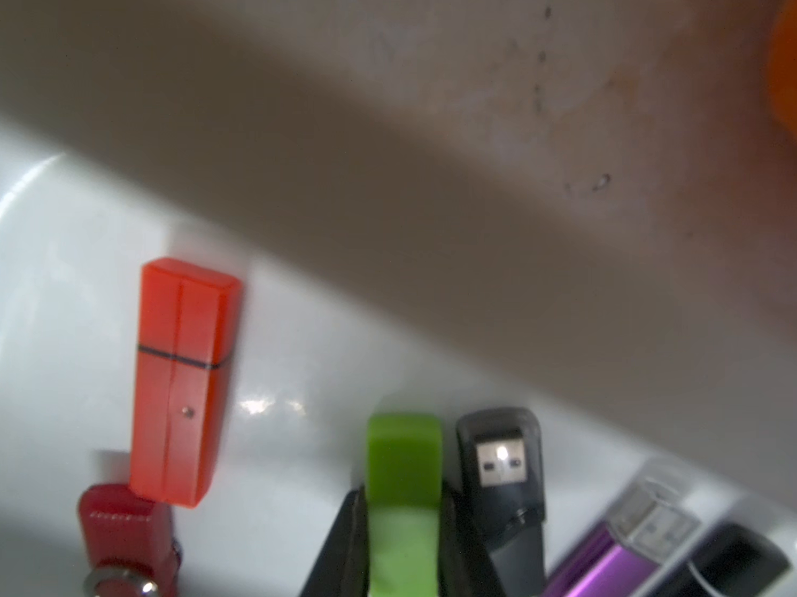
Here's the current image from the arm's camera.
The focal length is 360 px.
Distance of the purple drive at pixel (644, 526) from the lens?
a: 9.7 cm b: 5.0 cm
-> a
How should I move — left/right, up/down — so the gripper aims at the purple drive?
a: 6.8 cm left; 0.5 cm down b: 6.8 cm right; 0.5 cm down
-> b
